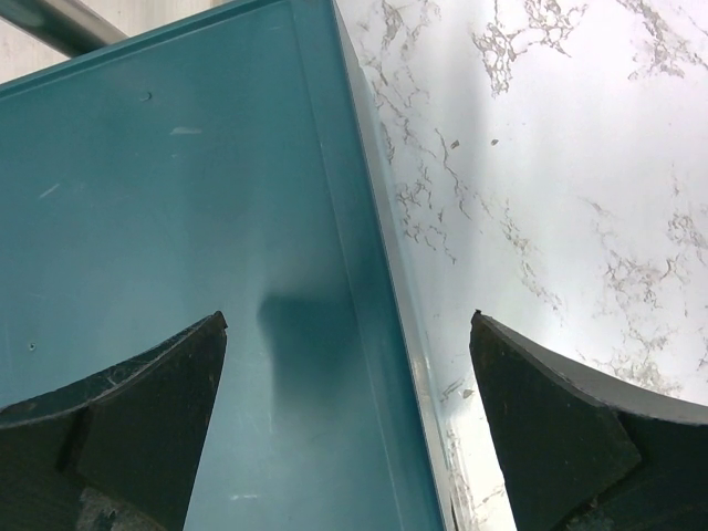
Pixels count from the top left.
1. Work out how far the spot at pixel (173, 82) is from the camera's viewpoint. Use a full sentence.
From the viewpoint of this photo, the spot at pixel (173, 82) is 6.9in away.
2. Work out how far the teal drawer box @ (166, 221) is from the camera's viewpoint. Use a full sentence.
From the viewpoint of this photo, the teal drawer box @ (166, 221) is 7.0in away.
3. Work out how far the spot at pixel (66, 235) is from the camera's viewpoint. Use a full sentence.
From the viewpoint of this photo, the spot at pixel (66, 235) is 7.4in away.
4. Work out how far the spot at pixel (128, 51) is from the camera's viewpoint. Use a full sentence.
From the viewpoint of this photo, the spot at pixel (128, 51) is 7.1in away.
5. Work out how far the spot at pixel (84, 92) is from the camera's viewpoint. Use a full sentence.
From the viewpoint of this photo, the spot at pixel (84, 92) is 7.3in away.
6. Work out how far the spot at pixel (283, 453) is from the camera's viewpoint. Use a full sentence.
From the viewpoint of this photo, the spot at pixel (283, 453) is 6.7in away.
